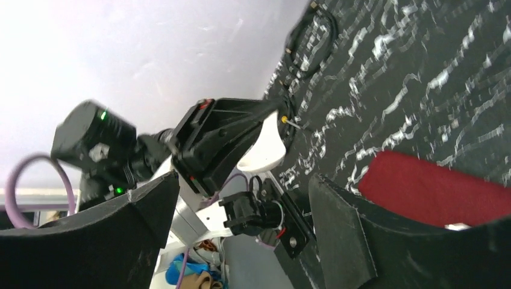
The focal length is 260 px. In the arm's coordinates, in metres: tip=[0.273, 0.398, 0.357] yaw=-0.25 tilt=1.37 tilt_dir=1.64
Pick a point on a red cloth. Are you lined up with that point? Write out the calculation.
Red cloth: pixel (437, 195)
Going straight down, the gripper lands at: (457, 203)
Error right in the image ≈ -0.020 m
Error up in the image ≈ 0.011 m
Image right, in the arm's axes = (cos(yaw), sin(yaw)) = (cos(-0.25), sin(-0.25)) = (0.969, -0.247)
Image up, in the arm's axes = (-sin(yaw), cos(yaw)) = (0.247, 0.969)
Move = error right · image right + error up · image up = -0.020 · (0.969, -0.247) + 0.011 · (0.247, 0.969) = (-0.017, 0.016) m
Target = tip + move = (0.273, 0.398) + (-0.017, 0.016) = (0.256, 0.414) m
Length of the move = √((-0.017)² + 0.016²) = 0.023 m
Lined up (within 0.02 m)? 0.023 ≥ 0.02, so no
